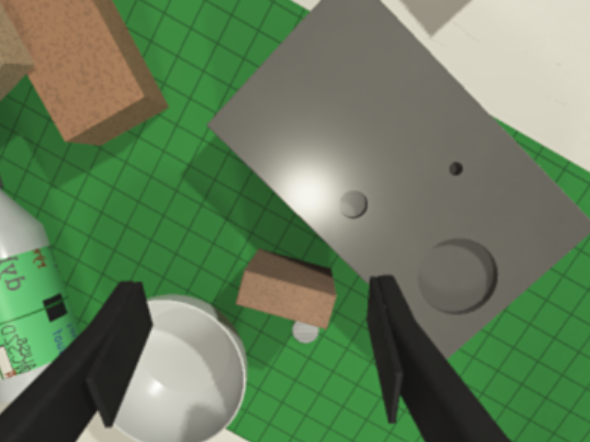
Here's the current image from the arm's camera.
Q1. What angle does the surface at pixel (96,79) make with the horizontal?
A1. 0°.

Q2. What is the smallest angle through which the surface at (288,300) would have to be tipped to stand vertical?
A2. 90°.

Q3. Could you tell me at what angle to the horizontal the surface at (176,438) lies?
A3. 85°.

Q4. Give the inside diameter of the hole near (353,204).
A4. 1.6 centimetres.

